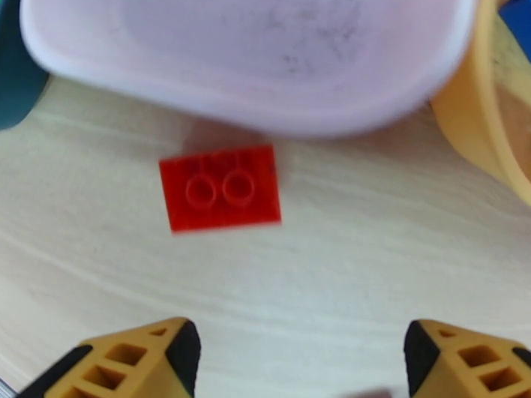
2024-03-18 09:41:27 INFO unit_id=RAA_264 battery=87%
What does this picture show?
It shows a gripper's yellow and black fingers over a pale surface with a red toy brick and a few containers or similar objects around it.
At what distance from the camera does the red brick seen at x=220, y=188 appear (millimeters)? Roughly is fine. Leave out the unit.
124
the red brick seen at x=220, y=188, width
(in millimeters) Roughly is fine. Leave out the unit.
31
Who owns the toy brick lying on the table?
I can't tell who owns it from the photo.
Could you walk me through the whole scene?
A red toy brick lies on a pale surface, with a pale, whitish-lavender container above it. Part of a yellow-orange object is at the upper right and a dark teal one at the upper left. Two yellow and black gripper fingers reach in from the bottom corners.
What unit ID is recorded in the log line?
The unit ID is RAA_264.
